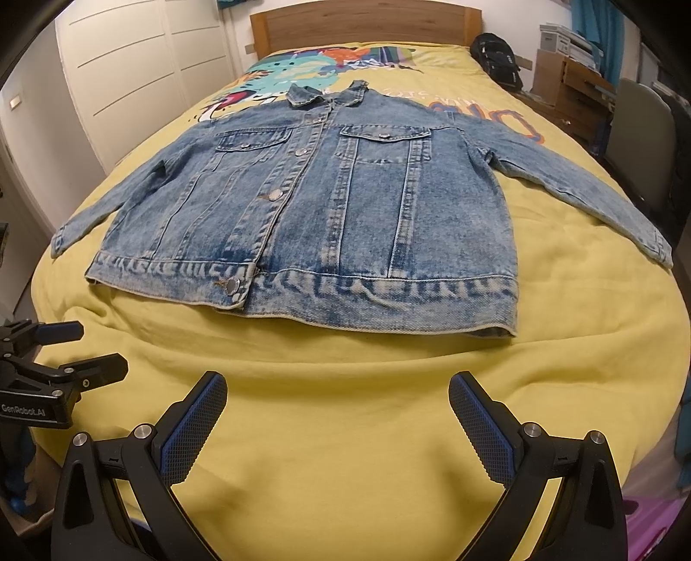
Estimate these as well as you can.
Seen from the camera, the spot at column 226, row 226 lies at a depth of 233 mm.
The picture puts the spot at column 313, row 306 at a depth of 185 mm.
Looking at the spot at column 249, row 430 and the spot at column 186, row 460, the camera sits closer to the spot at column 186, row 460.
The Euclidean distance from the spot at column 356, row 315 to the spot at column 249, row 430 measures 112 mm.
